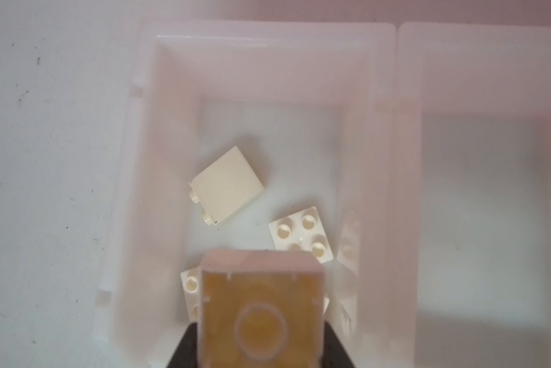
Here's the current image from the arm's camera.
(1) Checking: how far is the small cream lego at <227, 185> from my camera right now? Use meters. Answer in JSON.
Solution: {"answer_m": 0.198}
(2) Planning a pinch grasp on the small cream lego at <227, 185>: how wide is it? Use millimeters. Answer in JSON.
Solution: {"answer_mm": 39}
